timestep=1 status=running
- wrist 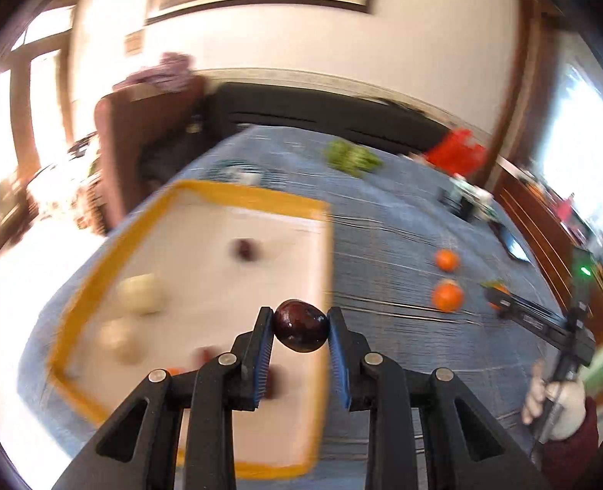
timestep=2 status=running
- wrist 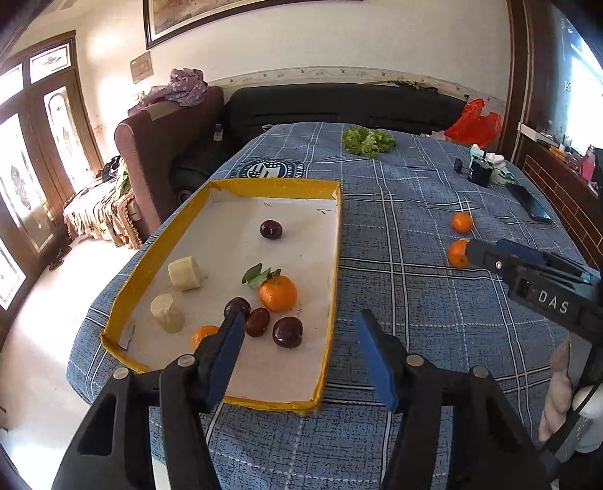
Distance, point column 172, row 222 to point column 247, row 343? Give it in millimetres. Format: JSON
{"estimate_mm": 203}
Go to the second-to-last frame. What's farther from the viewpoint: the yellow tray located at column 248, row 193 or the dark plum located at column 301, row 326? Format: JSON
{"estimate": "yellow tray"}
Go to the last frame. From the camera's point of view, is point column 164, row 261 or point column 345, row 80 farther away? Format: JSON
{"estimate": "point column 345, row 80"}
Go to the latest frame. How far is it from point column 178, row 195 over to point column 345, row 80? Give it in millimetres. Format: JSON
{"estimate_mm": 1402}
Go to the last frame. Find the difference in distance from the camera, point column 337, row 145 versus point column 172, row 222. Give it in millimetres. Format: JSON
{"estimate_mm": 272}
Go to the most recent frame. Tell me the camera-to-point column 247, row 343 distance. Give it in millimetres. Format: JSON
{"estimate_mm": 205}
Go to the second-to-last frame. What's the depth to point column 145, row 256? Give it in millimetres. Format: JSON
{"estimate_mm": 238}
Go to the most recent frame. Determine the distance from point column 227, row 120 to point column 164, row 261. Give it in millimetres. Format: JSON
{"estimate_mm": 1577}
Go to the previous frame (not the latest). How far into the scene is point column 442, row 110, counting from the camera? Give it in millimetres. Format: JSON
{"estimate_mm": 1327}
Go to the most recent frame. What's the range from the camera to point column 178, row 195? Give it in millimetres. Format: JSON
{"estimate_mm": 1338}
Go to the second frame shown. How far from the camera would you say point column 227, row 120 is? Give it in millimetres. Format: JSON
{"estimate_mm": 1503}
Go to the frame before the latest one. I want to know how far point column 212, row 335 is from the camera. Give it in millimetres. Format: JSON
{"estimate_mm": 192}
